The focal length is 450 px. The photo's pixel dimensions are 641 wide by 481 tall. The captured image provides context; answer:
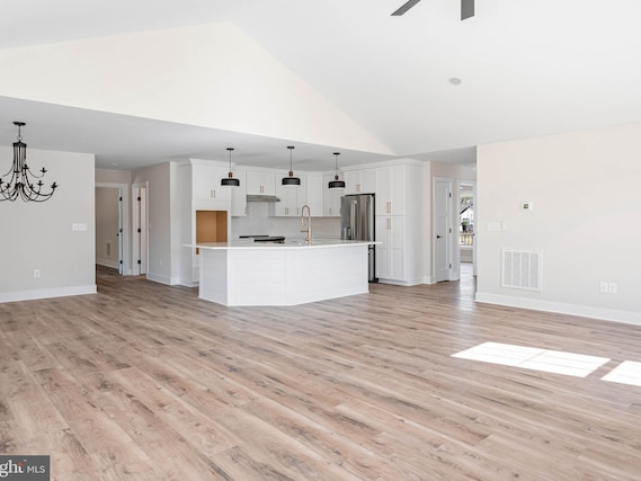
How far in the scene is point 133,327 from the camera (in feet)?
17.1

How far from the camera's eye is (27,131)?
5.79 m

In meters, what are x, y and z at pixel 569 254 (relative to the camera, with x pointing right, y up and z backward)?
(3.27, -0.18, -5.75)

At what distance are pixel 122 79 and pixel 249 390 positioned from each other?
3458 millimetres

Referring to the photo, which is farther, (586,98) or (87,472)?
(586,98)

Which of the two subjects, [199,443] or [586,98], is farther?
[586,98]

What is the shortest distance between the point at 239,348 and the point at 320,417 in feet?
5.62

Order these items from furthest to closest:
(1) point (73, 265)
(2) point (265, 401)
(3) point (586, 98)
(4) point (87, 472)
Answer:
(1) point (73, 265), (3) point (586, 98), (2) point (265, 401), (4) point (87, 472)

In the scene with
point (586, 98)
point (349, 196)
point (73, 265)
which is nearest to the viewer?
point (586, 98)

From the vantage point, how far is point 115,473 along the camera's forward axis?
85.1 inches

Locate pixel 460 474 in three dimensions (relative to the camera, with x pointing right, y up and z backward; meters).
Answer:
(0.67, -1.12, -2.11)

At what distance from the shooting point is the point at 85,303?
6774 millimetres

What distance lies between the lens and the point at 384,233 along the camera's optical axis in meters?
8.70

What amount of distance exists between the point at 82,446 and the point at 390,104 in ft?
17.3

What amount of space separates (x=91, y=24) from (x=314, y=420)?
145 inches

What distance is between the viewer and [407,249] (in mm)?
8334

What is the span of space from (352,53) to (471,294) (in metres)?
4.31

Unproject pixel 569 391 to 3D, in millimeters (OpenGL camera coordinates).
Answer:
(1782, -1080, -3138)

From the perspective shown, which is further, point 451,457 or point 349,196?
point 349,196

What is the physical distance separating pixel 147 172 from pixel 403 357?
24.9 ft

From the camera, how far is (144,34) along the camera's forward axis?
15.4 ft

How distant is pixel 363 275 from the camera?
7549 millimetres

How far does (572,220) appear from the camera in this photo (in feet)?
18.7
